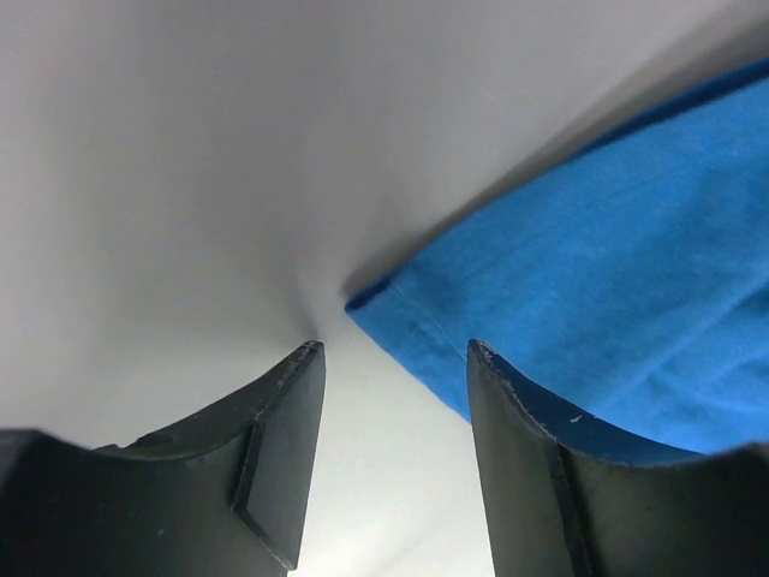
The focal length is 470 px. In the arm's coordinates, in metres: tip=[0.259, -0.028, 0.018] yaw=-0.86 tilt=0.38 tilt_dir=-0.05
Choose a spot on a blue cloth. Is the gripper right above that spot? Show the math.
Blue cloth: pixel (615, 275)
Where the gripper would land: (388, 336)
Gap right in the picture ~ 0.078 m
Gap up in the picture ~ 0.013 m
Picture right, in the arm's axes = (cos(yaw), sin(yaw)) = (cos(-0.86), sin(-0.86)) = (0.652, -0.758)
Picture up, in the arm's axes = (-sin(yaw), cos(yaw)) = (0.758, 0.652)
Move = gap right * picture right + gap up * picture up = 0.078 * (0.652, -0.758) + 0.013 * (0.758, 0.652) = (0.061, -0.051) m
New position = tip + move = (0.259, -0.028) + (0.061, -0.051) = (0.320, -0.079) m
Distance to move = sqrt(0.061**2 + (-0.051)**2) = 0.080 m
Lined up (within 0.02 m)? 0.080 >= 0.02, so no
